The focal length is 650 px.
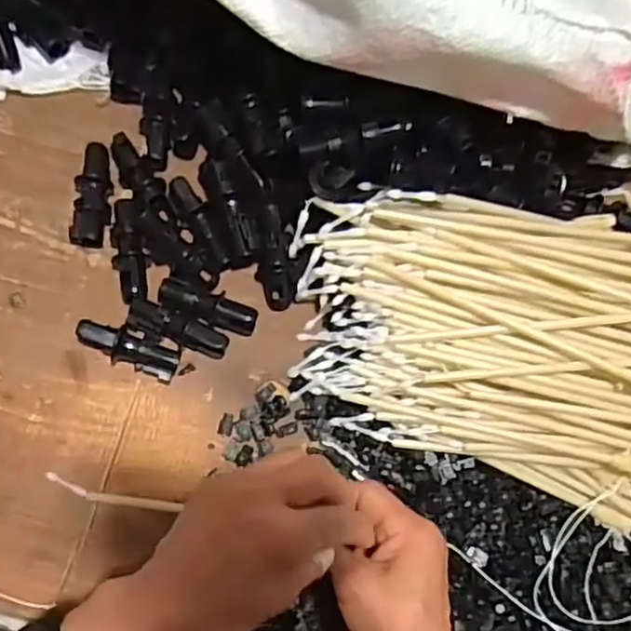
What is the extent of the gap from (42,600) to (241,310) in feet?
0.73

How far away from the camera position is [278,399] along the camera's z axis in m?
0.44

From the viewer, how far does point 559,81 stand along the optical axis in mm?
389

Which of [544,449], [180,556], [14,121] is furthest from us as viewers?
[14,121]

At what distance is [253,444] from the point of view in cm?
42.3

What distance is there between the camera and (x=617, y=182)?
1.704 feet

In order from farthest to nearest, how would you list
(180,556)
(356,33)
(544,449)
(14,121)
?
(14,121), (544,449), (356,33), (180,556)

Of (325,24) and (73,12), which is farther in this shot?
(73,12)

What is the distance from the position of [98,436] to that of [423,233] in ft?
0.81

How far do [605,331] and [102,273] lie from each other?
0.33 metres

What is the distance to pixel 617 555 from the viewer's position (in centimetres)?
42.8

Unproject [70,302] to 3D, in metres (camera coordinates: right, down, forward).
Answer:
(-0.164, -0.004, 0.434)

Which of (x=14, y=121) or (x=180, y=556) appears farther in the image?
(x=14, y=121)

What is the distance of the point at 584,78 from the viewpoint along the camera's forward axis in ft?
1.28

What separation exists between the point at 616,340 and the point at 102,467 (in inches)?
13.24

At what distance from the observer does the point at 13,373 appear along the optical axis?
41.1 cm

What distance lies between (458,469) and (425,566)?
0.13 m

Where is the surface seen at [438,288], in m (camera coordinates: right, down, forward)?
(0.076, -0.012, 0.421)

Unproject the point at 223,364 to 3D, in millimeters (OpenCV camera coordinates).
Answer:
(-64, 38, 442)

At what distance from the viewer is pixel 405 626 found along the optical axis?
303mm

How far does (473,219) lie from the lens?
44.3cm

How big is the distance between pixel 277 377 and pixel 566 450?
0.20 metres
